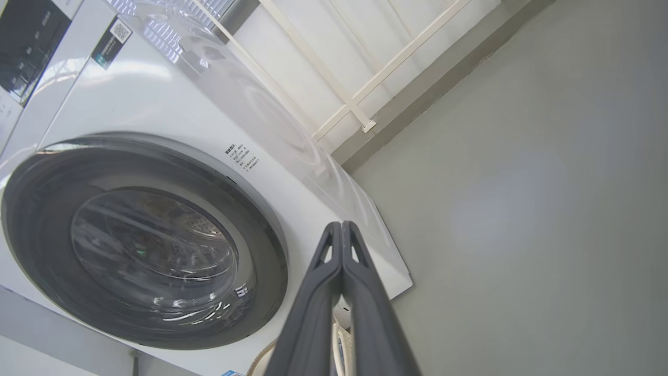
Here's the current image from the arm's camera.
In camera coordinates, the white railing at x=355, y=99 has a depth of 1.150m.
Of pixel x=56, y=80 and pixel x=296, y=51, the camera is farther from pixel x=296, y=51.
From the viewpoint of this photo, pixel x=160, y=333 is 0.521m away.
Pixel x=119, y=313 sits 0.503m from the camera.
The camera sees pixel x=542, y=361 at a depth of 0.353m.
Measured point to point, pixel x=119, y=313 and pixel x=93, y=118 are 0.393m apart.
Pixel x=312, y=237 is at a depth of 0.470m.
